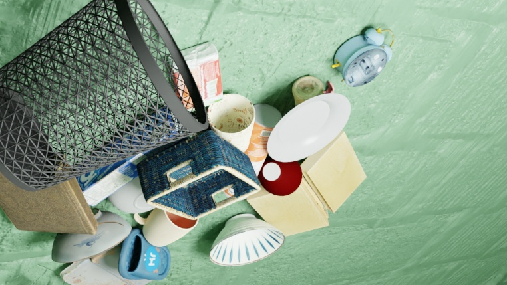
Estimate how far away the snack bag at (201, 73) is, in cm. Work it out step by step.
Edge pixels: (192, 46), (192, 110)
Real size ≈ 10.3 cm
Size in the image = 110 - 46 = 64 px
Focal length ≈ 610 px
Depth = focal length * real size / size in the image = 610 * 10.3 / 64 = 98.2 cm
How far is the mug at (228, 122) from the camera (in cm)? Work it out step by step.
Edge pixels: (241, 95), (241, 152)
Real size ≈ 9.9 cm
Size in the image = 152 - 95 = 57 px
Depth = focal length * real size / size in the image = 610 * 9.9 / 57 = 105.9 cm
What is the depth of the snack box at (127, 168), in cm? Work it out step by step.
Edge pixels: (82, 191), (174, 116)
Real size ≈ 19.7 cm
Size in the image = sqrt((174 - 82)^2 + (191 - 116)^2) = 119 px
Depth = focal length * real size / size in the image = 610 * 19.7 / 119 = 101.0 cm
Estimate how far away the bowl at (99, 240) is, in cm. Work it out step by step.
Edge pixels: (51, 259), (123, 217)
Real size ≈ 15.1 cm
Size in the image = sqrt((123 - 51)^2 + (259 - 217)^2) = 83 px
Depth = focal length * real size / size in the image = 610 * 15.1 / 83 = 111.0 cm
